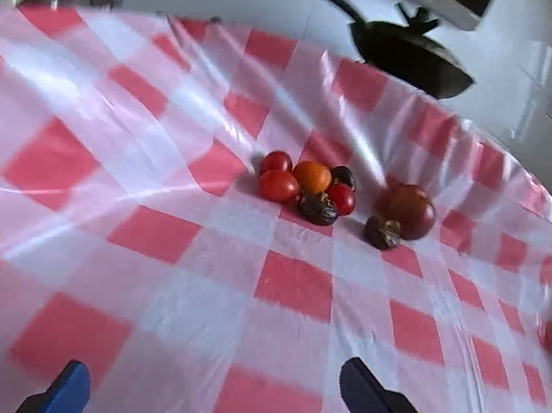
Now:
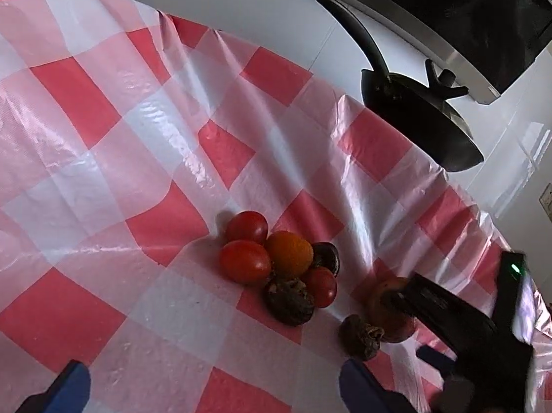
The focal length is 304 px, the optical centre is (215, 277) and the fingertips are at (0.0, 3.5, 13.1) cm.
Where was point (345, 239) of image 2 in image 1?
[356, 161]
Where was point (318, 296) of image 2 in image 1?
[341, 205]
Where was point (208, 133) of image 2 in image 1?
[231, 101]
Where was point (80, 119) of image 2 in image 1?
[145, 102]
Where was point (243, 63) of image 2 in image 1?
[243, 44]
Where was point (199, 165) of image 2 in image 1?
[230, 124]
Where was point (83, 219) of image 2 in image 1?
[158, 168]
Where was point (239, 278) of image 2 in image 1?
[277, 198]
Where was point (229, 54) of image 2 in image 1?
[231, 40]
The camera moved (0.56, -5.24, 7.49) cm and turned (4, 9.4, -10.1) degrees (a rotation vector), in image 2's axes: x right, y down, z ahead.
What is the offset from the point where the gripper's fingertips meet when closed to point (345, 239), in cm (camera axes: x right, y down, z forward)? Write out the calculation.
Match in image 1: (356, 161)
Lens distortion: too large to triangulate
Depth by eye ≈ 28.5 cm
Right of the camera ≈ 13.1 cm
Down from the camera ≈ -3.8 cm
Offset = (right, down, depth) - fingertips = (13.1, -3.8, 28.5) - (0.0, 3.5, 13.1) = (13.1, -7.3, 15.4) cm
If I closed now, would that point be between the fingertips? no
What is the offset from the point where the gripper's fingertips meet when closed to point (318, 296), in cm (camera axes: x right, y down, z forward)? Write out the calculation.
Match in image 1: (341, 205)
Lens distortion: too large to triangulate
Depth by eye ≈ 25.0 cm
Right of the camera ≈ 8.8 cm
Down from the camera ≈ 1.7 cm
Offset = (right, down, depth) - fingertips = (8.8, 1.7, 25.0) - (0.0, 3.5, 13.1) = (8.8, -1.8, 11.9) cm
If I closed now, would that point be between the fingertips? no
